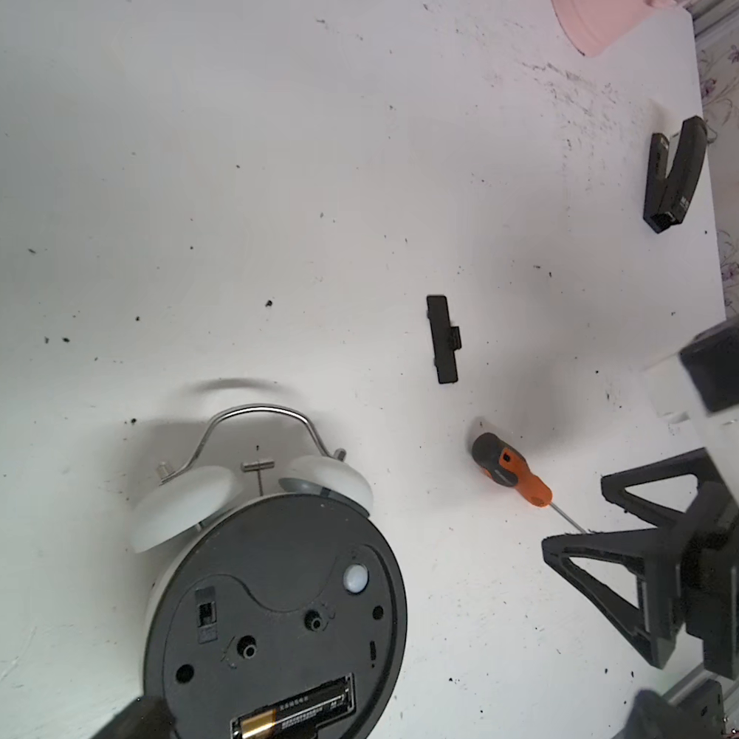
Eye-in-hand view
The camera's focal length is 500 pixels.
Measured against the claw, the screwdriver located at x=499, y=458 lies right.
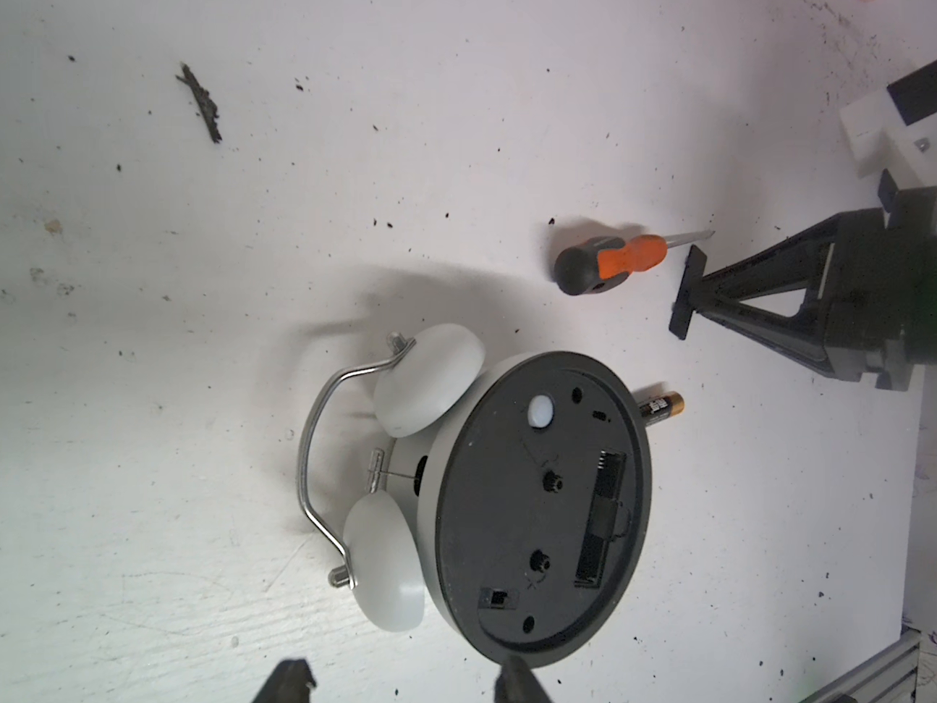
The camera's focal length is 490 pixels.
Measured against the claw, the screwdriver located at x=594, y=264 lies right.
